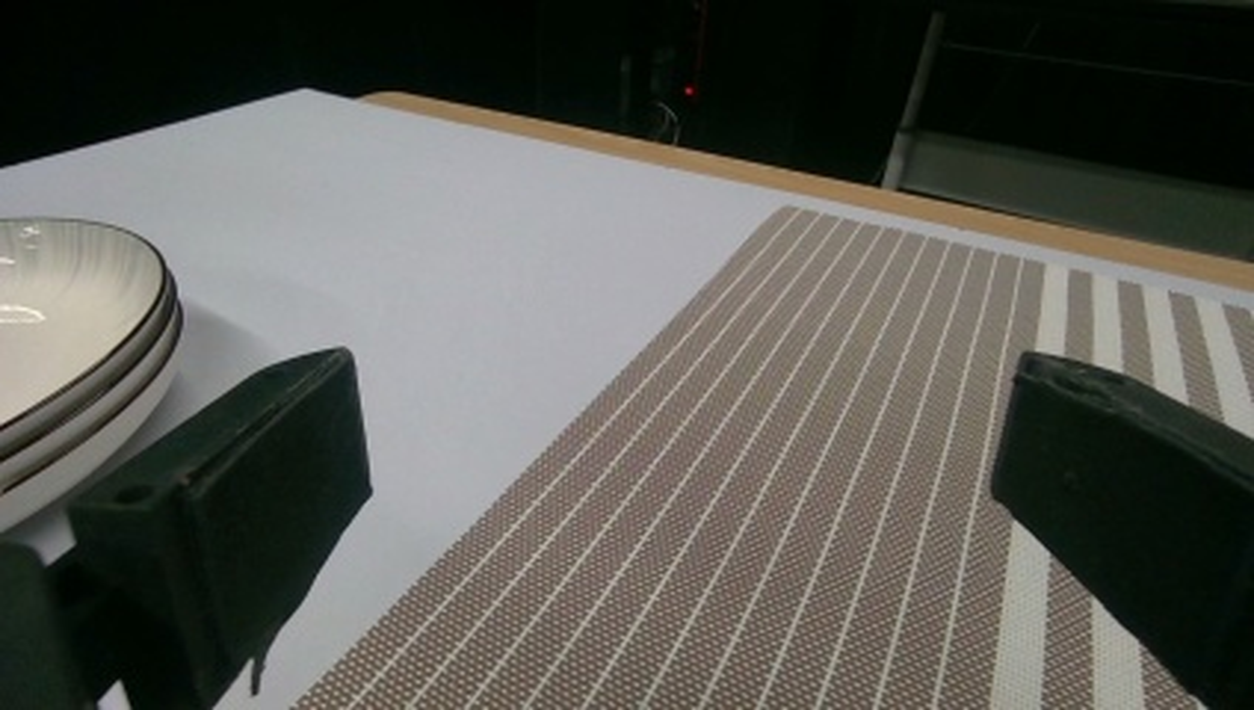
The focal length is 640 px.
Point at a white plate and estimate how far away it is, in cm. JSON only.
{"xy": [84, 451], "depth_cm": 19.7}
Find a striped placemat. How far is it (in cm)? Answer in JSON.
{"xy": [749, 551], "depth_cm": 19.6}
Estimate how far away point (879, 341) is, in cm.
28.6
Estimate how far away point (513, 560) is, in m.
0.194
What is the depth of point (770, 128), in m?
1.673
